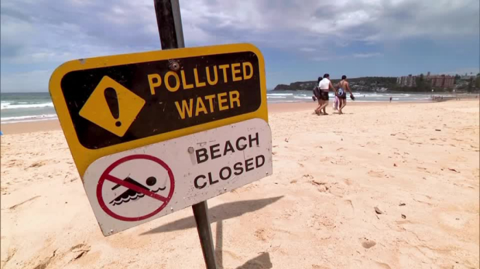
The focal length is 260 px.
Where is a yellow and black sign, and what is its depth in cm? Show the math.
Position in the image: (154, 97)
Endpoints: (57, 114), (263, 77)
Size in pixels = sqrt((263 - 57)**2 + (114 - 77)**2) = 209 px
Actual size ~ 56.5 cm
Distance = focal length * actual size / size in pixels = 260 * 56.5 / 209 = 70.3 cm
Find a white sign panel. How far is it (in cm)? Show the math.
Position in the image: (175, 173)
Endpoints: (90, 202), (270, 142)
Size in pixels = sqrt((270 - 90)**2 + (202 - 142)**2) = 190 px
Actual size ~ 56.5 cm
Distance = focal length * actual size / size in pixels = 260 * 56.5 / 190 = 77.3 cm
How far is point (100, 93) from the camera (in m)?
0.66
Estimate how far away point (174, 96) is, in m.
0.74
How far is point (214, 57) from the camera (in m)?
0.77
